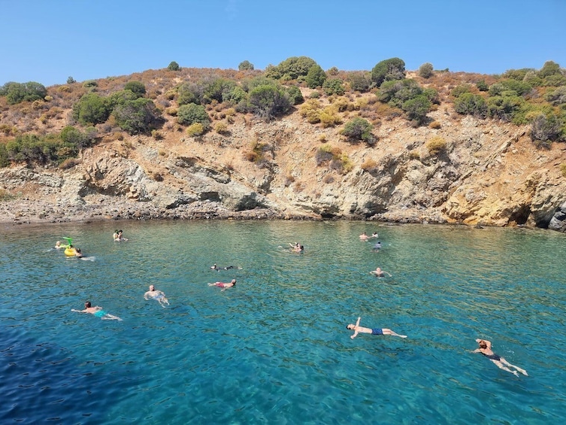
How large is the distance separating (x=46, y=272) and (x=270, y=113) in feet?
134

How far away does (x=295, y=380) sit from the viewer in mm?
10624

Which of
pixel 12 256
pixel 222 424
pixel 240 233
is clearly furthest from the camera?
pixel 240 233

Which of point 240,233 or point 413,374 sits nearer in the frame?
point 413,374

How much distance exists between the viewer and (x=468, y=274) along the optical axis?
68.7ft

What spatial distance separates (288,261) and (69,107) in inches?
2167

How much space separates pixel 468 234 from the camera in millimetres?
33827

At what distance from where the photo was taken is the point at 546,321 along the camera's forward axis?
47.9 feet

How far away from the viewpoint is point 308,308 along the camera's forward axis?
16.2 m

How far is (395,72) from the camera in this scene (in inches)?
2451

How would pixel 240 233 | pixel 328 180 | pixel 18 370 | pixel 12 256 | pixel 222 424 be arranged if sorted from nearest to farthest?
pixel 222 424, pixel 18 370, pixel 12 256, pixel 240 233, pixel 328 180

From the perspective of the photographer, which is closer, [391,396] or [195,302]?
[391,396]

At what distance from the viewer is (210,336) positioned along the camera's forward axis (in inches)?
528

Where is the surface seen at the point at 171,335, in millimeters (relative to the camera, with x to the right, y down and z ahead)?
(-4378, 4820, 13472)

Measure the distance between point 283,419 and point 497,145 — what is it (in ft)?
151

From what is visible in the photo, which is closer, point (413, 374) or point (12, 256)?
point (413, 374)

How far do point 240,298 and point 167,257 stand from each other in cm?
932

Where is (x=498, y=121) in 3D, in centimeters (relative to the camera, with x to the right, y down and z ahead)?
(2870, -1210, 4538)

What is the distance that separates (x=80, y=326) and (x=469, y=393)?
14380 mm

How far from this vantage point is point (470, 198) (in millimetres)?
40997

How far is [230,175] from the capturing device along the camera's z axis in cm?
4631

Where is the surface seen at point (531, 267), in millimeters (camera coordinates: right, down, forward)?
(16263, 3597, 22352)

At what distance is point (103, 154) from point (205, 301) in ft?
119
